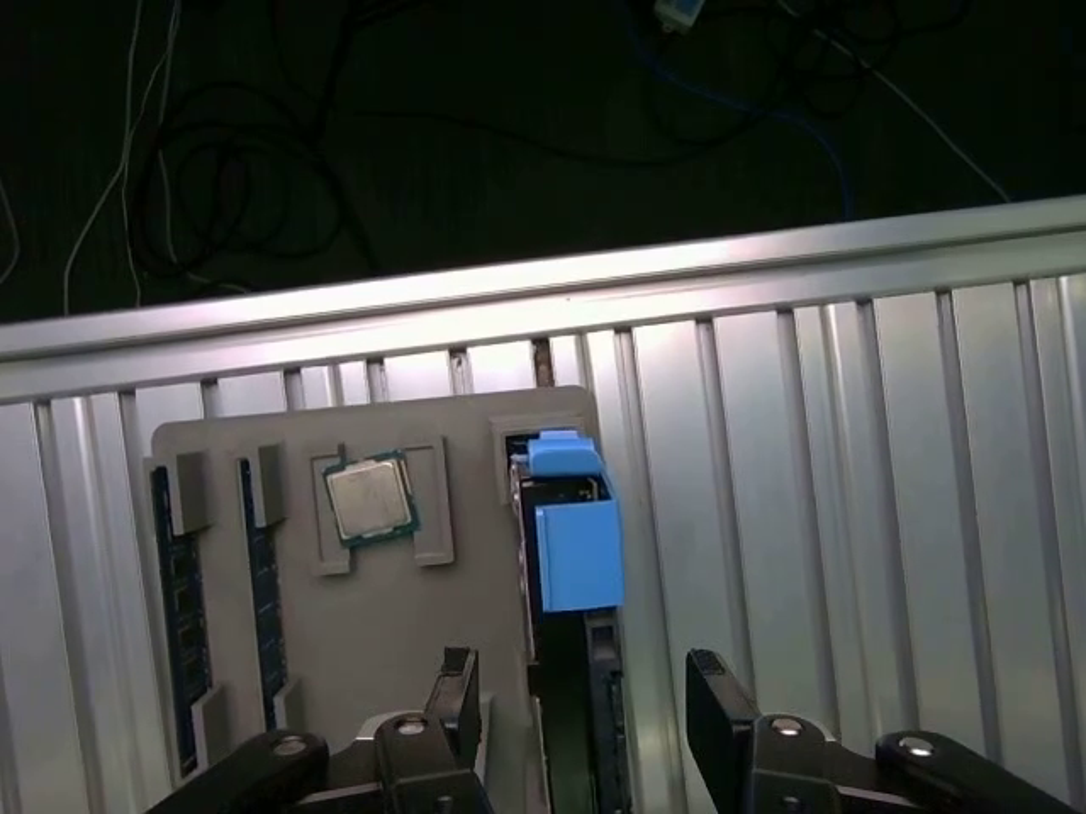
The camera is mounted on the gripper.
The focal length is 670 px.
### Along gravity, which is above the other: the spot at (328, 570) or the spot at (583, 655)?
the spot at (583, 655)

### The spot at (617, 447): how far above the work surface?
about 0.0 cm

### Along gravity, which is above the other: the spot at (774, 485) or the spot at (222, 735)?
the spot at (222, 735)

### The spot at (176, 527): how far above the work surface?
about 3.1 cm

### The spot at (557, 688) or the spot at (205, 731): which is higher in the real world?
the spot at (557, 688)

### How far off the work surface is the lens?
about 32.2 cm

